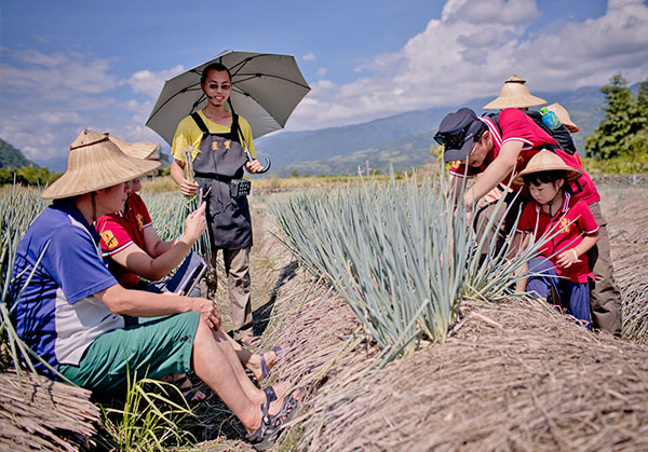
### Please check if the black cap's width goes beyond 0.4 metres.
No

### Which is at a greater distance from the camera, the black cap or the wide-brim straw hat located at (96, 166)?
The black cap is farther.

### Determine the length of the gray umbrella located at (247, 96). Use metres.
Probably 0.96 metres.

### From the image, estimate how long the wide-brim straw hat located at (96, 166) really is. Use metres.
0.42 metres end to end.

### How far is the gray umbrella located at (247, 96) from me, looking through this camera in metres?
It's roughly 3.06 metres from the lens.

